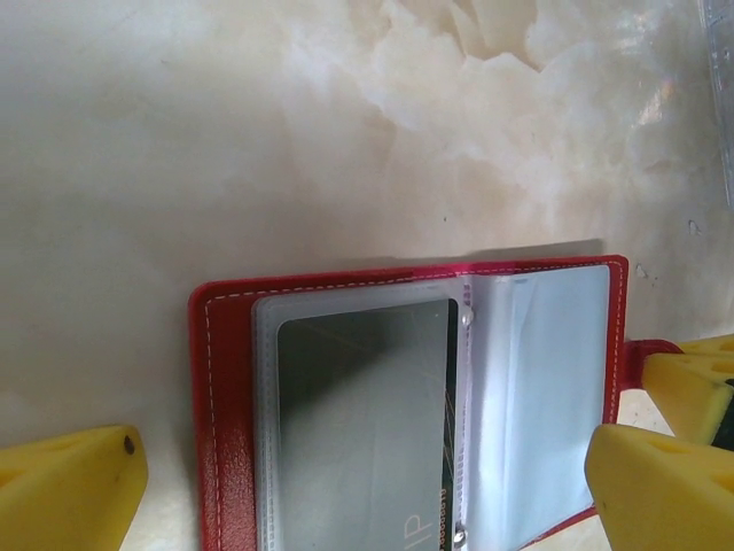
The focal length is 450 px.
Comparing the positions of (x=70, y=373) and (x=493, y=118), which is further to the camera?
(x=493, y=118)

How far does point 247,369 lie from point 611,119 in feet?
0.54

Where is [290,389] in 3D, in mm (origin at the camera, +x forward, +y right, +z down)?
(100, -15, 24)

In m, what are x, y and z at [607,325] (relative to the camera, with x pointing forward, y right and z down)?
(0.165, 0.092, 0.017)

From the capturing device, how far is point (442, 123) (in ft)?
0.42

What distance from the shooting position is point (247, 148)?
9.9 centimetres

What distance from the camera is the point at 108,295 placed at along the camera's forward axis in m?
0.09

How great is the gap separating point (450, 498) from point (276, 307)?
0.09 m

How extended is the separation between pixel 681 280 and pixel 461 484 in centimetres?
16.4

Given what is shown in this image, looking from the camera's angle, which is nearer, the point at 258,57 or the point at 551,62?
the point at 258,57

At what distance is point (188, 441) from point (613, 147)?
18.0 cm

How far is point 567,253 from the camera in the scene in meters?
0.17

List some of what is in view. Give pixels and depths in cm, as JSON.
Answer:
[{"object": "card holder", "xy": [231, 402], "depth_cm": 9.7}]

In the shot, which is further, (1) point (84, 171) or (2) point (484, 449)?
(2) point (484, 449)

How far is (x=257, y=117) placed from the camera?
0.10 meters

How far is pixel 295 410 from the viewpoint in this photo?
10.1 cm

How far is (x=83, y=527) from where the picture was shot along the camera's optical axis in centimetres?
7.7

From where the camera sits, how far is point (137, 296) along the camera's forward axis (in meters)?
0.09
